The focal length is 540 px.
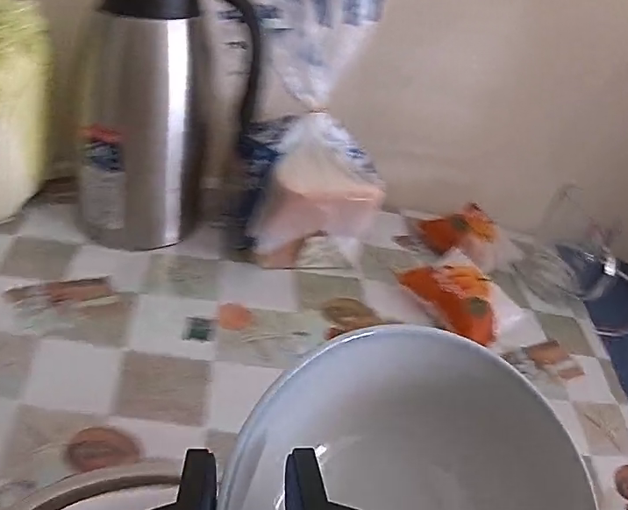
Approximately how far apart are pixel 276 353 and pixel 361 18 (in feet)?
0.905

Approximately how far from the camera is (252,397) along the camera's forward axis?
382 millimetres

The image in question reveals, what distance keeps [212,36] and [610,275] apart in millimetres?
452

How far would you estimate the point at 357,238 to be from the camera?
1.631 feet

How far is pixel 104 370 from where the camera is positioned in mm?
365

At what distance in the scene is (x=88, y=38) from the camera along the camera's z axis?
394 millimetres

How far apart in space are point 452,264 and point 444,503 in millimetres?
375

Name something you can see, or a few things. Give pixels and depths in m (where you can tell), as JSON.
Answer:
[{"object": "pale blue bowl", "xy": [423, 471], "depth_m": 0.158}, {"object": "bagged loaf", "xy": [317, 181], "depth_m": 0.446}, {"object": "glass jug", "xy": [572, 251]}, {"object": "metal basin", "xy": [72, 488]}, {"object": "steel thermos jug", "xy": [151, 120], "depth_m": 0.419}]

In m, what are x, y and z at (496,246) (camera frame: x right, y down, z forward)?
(0.203, -0.013, 0.575)

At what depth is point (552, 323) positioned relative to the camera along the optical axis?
547mm

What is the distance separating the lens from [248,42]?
39.2cm

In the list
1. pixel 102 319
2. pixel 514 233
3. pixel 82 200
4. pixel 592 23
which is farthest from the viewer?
pixel 514 233

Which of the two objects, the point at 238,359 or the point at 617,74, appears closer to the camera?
the point at 238,359

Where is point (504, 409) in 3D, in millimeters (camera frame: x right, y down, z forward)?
(60, 46, 155)

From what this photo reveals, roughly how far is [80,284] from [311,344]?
0.203 meters

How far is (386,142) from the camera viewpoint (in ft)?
1.975

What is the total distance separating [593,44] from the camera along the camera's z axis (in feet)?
1.753

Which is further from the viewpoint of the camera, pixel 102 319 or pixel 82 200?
pixel 82 200
